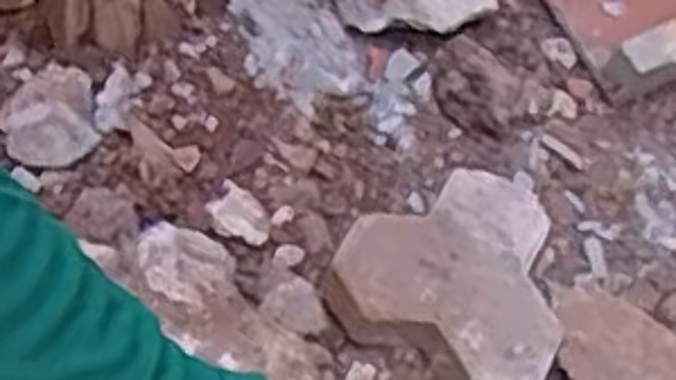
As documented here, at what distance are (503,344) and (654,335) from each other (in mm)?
147

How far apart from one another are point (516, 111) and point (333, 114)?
0.578 feet

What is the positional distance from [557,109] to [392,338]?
11.87 inches

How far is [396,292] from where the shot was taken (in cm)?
105.5

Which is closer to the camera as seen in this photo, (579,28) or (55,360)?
(55,360)

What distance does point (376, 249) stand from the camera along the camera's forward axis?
1073 millimetres

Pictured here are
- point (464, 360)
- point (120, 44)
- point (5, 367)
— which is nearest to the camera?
point (5, 367)

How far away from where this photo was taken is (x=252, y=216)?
3.724ft

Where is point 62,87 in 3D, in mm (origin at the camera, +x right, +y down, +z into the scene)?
(-250, -93, 1158)

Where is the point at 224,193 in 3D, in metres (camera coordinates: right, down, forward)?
(-0.100, 0.003, 1.133)

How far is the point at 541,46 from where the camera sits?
4.131 ft

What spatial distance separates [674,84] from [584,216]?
18.2 centimetres

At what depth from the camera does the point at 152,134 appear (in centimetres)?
113.7

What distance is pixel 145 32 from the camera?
3.766 feet

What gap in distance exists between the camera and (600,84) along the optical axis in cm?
124.5

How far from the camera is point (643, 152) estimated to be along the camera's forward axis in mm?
1235

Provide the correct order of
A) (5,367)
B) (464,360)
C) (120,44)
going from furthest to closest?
(120,44) → (464,360) → (5,367)

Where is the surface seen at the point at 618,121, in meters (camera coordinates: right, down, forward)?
(0.272, -0.067, 1.243)

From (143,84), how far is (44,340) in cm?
72.5

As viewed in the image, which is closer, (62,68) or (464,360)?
(464,360)

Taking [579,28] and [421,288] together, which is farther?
[579,28]

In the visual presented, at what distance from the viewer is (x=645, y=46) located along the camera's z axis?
1.175 metres

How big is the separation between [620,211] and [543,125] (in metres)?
0.109
